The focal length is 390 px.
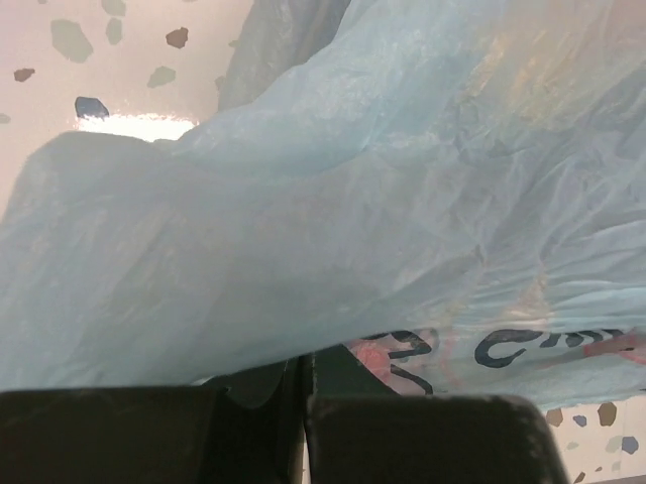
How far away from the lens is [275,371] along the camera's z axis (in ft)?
0.270

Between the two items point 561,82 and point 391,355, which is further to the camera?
point 561,82

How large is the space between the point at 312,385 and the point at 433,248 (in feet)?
0.411

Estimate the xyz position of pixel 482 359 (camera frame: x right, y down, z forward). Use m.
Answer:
(0.070, 0.052, 0.180)

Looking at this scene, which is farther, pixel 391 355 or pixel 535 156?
pixel 535 156

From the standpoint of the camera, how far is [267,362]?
8.8 cm

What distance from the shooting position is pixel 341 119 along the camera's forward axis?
18.2 centimetres

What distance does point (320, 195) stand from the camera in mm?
187

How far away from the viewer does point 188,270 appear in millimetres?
189

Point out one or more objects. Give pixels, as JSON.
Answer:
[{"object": "blue film", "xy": [383, 202]}]

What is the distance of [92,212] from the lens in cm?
18.8

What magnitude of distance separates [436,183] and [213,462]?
7.12 inches

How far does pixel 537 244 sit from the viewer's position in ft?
0.634

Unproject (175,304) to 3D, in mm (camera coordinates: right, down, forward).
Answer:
(-74, 28, 188)

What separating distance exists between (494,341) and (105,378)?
0.610 feet

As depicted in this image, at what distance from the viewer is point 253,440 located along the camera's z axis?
4.7 centimetres

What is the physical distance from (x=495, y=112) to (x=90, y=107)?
0.658 feet
